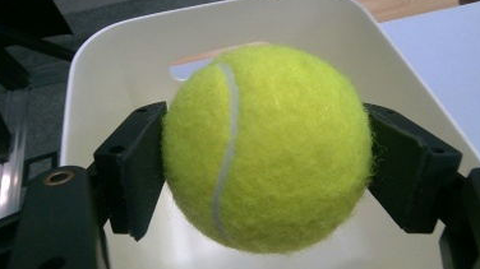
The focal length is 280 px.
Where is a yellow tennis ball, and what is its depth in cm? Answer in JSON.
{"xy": [267, 148], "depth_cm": 7.5}
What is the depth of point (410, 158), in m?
0.082
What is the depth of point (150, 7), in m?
1.429
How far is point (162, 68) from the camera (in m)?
0.207
